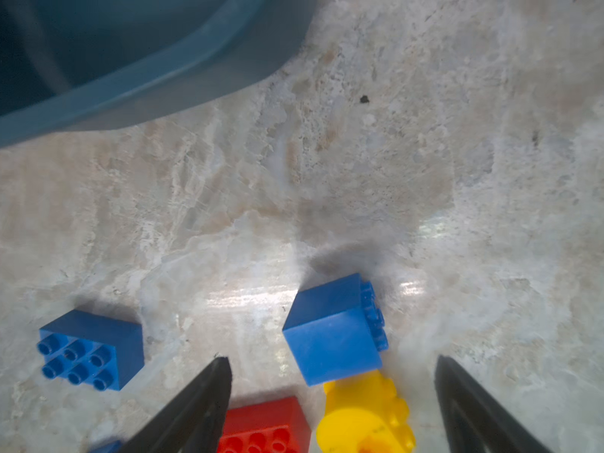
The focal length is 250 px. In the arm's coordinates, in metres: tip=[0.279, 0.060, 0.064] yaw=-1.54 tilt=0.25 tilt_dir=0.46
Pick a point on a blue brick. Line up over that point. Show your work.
Blue brick: at (333, 332)
Spot straight below the gripper: (336, 330)
Gap right in the image: about -0.001 m
Gap up in the image: about -0.001 m
Image right, in the arm's axes = (cos(yaw), sin(yaw)) = (cos(-1.54), sin(-1.54)) = (0.031, -1.000)
Image up, in the arm's axes = (-sin(yaw), cos(yaw)) = (1.000, 0.031)
Move = gap right * image right + gap up * image up = -0.001 * (0.031, -1.000) + (-0.001) * (1.000, 0.031) = (-0.001, 0.001) m
New position = tip + move = (0.279, 0.060) + (-0.001, 0.001) = (0.278, 0.061) m
Distance to move = sqrt((-0.001)^2 + 0.001^2) = 0.001 m
Lined up to begin with (within 0.02 m)? 0.001 < 0.02, so yes
